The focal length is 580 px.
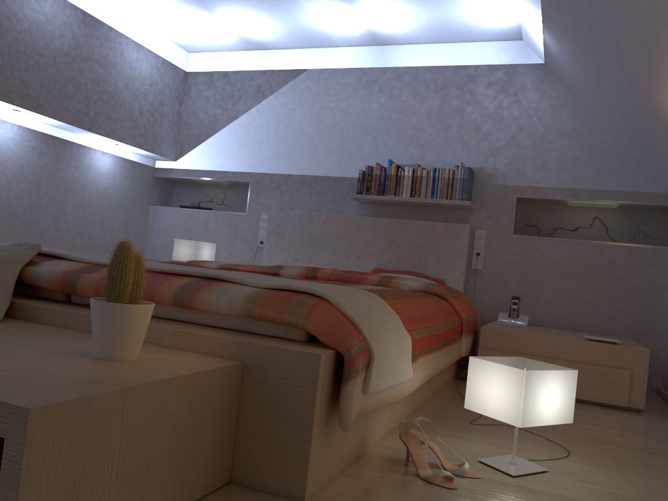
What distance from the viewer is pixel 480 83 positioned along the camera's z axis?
4.33 metres

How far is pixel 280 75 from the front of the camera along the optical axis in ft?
16.2

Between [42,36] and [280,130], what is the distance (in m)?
1.87

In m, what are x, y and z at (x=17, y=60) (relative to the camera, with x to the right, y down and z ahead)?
(-2.03, -1.22, 3.70)

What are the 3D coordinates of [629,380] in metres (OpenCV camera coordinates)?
(1.53, 0.67, 3.00)

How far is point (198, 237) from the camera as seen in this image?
5.14 m

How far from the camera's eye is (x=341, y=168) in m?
4.69

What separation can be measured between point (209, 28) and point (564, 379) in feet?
13.1

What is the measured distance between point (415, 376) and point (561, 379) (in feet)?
1.63

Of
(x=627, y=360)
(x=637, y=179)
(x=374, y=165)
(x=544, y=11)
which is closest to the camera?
(x=627, y=360)

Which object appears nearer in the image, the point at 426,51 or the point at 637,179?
the point at 637,179

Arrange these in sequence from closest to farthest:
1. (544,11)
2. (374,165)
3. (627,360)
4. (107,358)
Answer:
1. (107,358)
2. (627,360)
3. (544,11)
4. (374,165)

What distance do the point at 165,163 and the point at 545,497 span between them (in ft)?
14.9

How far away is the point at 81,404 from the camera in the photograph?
0.97m

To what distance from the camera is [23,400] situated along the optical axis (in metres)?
0.91

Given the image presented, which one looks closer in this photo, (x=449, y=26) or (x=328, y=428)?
(x=328, y=428)

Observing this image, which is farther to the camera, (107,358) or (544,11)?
(544,11)

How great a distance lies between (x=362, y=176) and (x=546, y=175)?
1329 mm

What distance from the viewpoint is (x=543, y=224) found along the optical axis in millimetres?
4386

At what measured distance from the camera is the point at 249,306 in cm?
158

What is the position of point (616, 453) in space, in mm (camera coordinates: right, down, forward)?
(1056, 756, 2160)

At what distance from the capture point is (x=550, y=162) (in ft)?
13.5

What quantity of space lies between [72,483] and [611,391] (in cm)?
281
